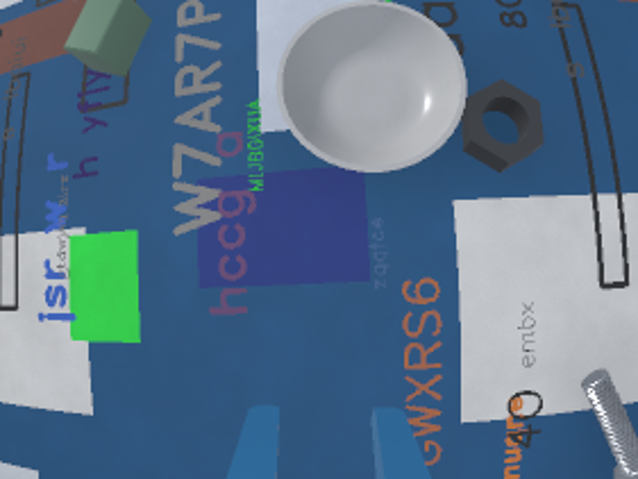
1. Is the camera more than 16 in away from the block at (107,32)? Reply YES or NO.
NO.
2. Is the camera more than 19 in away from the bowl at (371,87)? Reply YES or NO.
NO.
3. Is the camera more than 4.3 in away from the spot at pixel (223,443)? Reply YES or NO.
YES.
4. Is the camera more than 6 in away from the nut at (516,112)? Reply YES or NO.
YES.
